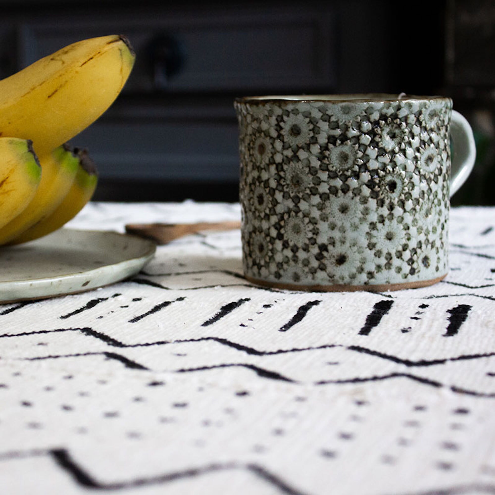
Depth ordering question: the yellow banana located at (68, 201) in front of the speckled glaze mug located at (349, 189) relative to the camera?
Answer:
No.
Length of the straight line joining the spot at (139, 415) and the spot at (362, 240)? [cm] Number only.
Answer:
15.0
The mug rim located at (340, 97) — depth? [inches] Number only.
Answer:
18.2
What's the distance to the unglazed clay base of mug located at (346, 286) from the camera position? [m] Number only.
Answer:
0.419
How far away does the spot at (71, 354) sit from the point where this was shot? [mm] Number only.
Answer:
344
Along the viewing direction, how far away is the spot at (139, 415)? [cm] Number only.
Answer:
29.9
